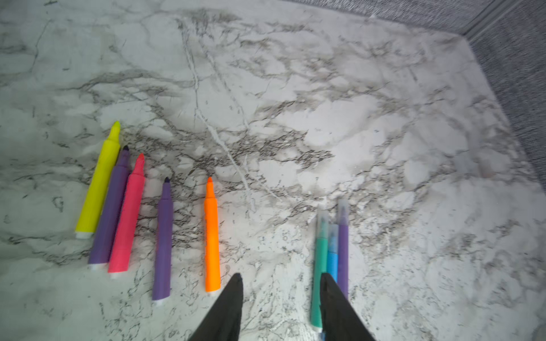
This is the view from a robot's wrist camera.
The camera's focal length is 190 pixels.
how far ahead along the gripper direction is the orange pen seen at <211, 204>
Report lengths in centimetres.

Still 12.2 cm.

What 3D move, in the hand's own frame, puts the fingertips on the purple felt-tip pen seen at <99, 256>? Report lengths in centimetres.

Shift 17.2 cm left, 6.0 cm down and 6.7 cm forward.

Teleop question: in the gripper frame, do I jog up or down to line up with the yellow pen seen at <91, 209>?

In the tool frame, pointing straight at the yellow pen seen at <91, 209> requires the gripper to move down.

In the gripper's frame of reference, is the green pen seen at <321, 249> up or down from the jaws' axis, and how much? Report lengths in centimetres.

The gripper's vertical error to the green pen seen at <321, 249>, expressed in its own frame, is 10.6 cm down.

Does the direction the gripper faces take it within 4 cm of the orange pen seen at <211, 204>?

No.

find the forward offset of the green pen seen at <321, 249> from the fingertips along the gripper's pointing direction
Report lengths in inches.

4.6 in from the fingertips.

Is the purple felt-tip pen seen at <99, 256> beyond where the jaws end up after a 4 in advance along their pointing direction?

No.

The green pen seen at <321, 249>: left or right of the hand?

I'd say right.

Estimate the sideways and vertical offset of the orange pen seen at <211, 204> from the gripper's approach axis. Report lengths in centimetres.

The sideways and vertical offset from the gripper's axis to the orange pen seen at <211, 204> is 7.9 cm left and 4.3 cm down.

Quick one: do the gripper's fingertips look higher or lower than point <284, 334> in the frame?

The gripper's fingertips are higher in the frame.

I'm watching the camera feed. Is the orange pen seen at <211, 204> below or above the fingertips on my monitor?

In the picture, the orange pen seen at <211, 204> is above the fingertips.

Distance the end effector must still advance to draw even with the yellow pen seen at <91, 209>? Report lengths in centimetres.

9.3 cm forward.

